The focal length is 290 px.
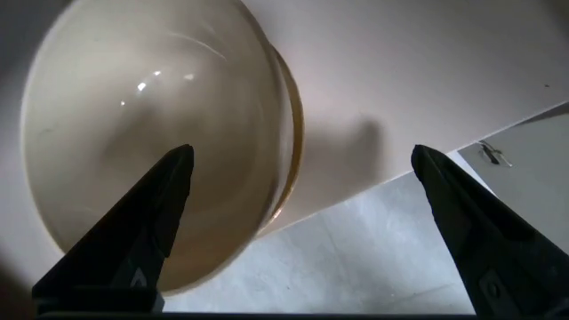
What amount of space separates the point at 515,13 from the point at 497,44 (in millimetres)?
17

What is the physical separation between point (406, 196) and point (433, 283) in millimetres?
167

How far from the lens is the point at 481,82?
0.158m

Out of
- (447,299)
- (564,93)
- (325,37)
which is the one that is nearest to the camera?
(564,93)

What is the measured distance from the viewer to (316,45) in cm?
19.3

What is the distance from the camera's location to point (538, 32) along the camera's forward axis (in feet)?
0.481

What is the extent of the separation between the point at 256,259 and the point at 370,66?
0.562 meters

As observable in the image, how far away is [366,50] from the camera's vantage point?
7.24 inches

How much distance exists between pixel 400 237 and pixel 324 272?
171 millimetres

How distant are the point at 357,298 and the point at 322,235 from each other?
14.2 centimetres

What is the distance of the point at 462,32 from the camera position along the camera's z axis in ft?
0.537

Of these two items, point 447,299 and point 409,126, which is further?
point 447,299

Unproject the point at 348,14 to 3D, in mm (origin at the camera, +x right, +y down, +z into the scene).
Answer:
(43, -97, 191)

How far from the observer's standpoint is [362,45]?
18.5cm

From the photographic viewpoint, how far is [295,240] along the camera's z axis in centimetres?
62.3

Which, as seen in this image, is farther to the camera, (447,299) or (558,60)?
(447,299)

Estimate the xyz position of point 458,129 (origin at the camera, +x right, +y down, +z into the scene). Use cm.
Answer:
(9.7, -1.8, 15.9)

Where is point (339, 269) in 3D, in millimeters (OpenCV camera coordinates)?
(115, 224, 594)

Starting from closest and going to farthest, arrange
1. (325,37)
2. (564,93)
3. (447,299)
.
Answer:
(564,93), (325,37), (447,299)

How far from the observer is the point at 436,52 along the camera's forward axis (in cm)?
16.9

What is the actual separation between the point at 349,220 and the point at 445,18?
1.531 feet

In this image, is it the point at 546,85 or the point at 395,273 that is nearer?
the point at 546,85

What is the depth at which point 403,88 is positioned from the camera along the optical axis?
17.3 centimetres
